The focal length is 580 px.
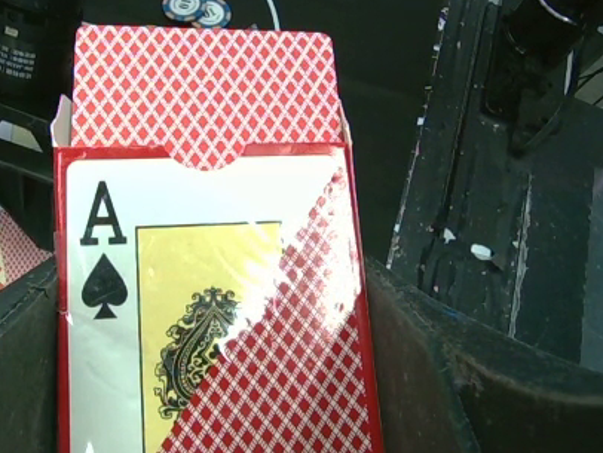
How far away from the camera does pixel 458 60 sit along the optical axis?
557mm

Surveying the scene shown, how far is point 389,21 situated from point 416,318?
0.501m

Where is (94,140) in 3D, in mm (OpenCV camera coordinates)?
(-45, -19, 121)

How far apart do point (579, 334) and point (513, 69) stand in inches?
9.47

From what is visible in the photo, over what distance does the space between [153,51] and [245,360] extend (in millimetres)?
72

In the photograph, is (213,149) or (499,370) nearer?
(499,370)

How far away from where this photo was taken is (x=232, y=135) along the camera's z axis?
129mm

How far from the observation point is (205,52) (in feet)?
0.438

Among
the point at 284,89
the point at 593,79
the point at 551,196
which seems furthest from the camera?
the point at 593,79

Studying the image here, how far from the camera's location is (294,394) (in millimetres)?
41

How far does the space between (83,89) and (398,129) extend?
41.4 centimetres

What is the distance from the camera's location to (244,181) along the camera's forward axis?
0.125 meters

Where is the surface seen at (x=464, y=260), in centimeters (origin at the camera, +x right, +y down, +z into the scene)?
(12.8, 2.7, 48.6)

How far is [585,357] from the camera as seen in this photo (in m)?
0.476

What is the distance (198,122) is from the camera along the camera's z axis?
12.8cm

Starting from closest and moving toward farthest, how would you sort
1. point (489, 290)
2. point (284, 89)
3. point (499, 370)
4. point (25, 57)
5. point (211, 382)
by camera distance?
point (499, 370) → point (211, 382) → point (284, 89) → point (25, 57) → point (489, 290)

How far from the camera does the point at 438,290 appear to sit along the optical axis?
1.552ft

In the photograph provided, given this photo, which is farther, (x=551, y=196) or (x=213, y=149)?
(x=551, y=196)

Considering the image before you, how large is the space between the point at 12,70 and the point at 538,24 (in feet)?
1.448

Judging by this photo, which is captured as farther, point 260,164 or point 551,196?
point 551,196

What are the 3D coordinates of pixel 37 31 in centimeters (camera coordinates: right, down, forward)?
(-13.9, -10.3, 28.7)

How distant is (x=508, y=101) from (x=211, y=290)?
489mm

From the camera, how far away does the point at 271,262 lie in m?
0.121
